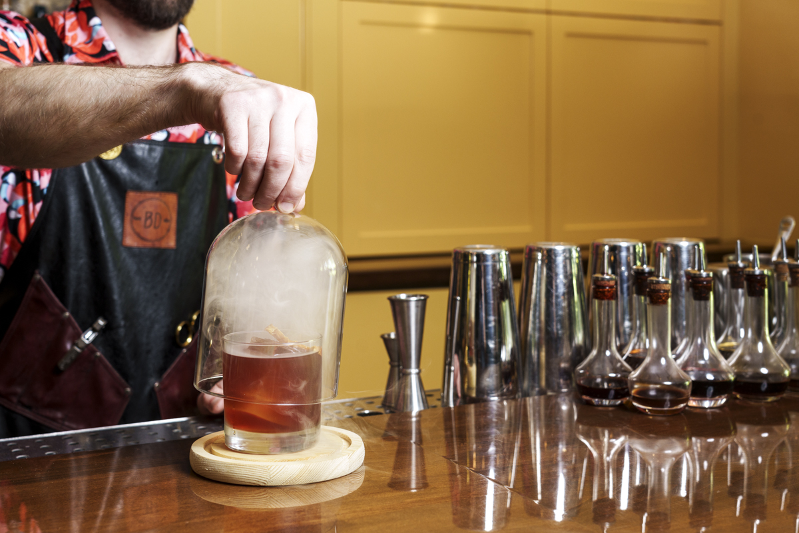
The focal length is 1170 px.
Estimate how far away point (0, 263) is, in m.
1.472
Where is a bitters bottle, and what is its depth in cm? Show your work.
Position in the image: (658, 362)
Edges: (660, 255), (660, 413)
Size in the image = 413 - 255 = 158 px
Physical size ≈ 16.1 cm
Depth = focal length × physical size / size in the image = 1170 × 16.1 / 158 = 119.2 cm
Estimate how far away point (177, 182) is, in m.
1.582
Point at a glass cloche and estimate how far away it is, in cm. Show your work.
Position in the image: (271, 328)
Edges: (266, 451), (278, 213)
Size in the image = √((278 - 266)² + (451 - 213)²) = 238 px
Physical size ≈ 21.6 cm
Depth = focal length × physical size / size in the image = 1170 × 21.6 / 238 = 106.2 cm
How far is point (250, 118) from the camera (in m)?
1.010
